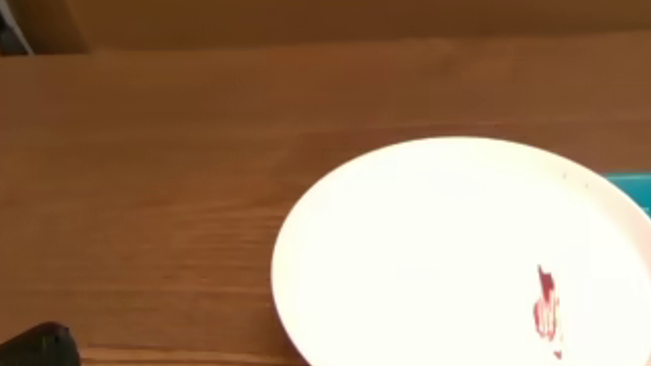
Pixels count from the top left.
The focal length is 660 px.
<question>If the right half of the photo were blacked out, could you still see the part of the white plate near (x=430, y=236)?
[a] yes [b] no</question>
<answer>b</answer>
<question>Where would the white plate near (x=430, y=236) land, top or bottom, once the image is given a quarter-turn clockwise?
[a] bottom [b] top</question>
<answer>a</answer>
